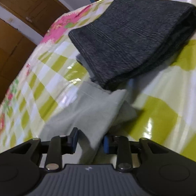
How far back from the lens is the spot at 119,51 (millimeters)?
158 mm
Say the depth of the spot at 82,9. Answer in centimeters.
64.9 cm
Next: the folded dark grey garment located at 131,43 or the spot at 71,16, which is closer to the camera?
the folded dark grey garment located at 131,43
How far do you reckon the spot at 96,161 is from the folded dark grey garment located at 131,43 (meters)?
0.161 m
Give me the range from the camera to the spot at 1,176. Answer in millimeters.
34 mm
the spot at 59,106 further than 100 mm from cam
yes
